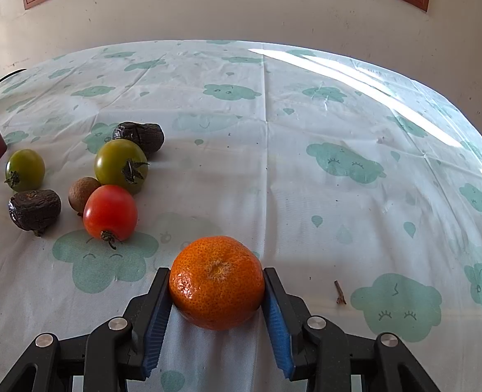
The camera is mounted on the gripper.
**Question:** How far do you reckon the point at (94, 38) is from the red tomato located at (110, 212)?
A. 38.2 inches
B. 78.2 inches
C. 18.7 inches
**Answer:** A.

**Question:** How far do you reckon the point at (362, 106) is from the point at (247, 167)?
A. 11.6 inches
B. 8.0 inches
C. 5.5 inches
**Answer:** B.

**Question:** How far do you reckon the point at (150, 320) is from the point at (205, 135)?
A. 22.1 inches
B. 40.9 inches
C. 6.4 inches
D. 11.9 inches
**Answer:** C.

